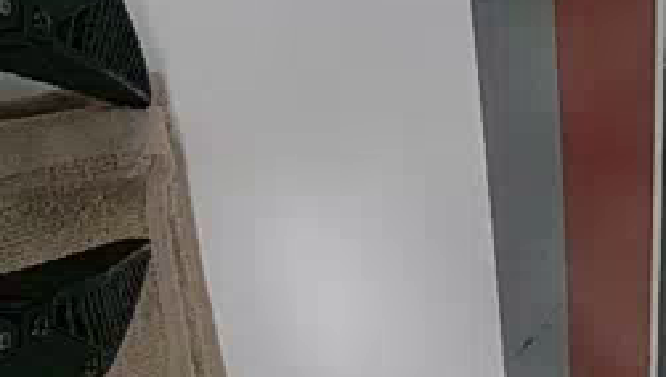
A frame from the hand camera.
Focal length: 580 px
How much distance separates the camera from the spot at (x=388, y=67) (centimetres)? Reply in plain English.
Relative to the camera, the spot at (x=388, y=67) sits at a depth of 29.6 centimetres.
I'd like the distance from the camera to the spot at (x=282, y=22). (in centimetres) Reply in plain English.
The spot at (x=282, y=22) is at a depth of 25.1 centimetres.
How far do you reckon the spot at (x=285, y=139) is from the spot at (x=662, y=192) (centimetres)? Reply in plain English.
The spot at (x=662, y=192) lies at a distance from the spot at (x=285, y=139) of about 293.7 centimetres.
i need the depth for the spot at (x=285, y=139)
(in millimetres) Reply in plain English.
The camera sees the spot at (x=285, y=139) at a depth of 262 millimetres.
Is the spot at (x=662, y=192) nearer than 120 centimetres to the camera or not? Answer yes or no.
no
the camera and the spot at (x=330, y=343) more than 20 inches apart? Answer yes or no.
no
